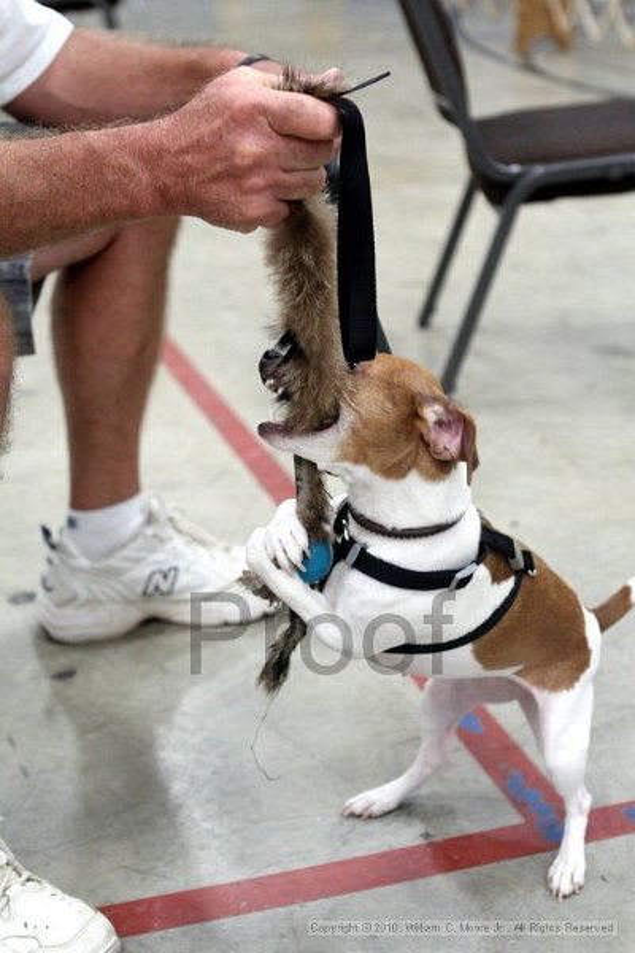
### For this image, determine the depth of point (592,564).
8.7 feet

### For this photo, is point (99,750) or the strap loop closer to the camera?
the strap loop

### Need to know the nearer one: point (369,534) or the white sock.
point (369,534)

### Can you estimate how far point (592,564) is from the strap loop located at (356,242)?
3.1 feet

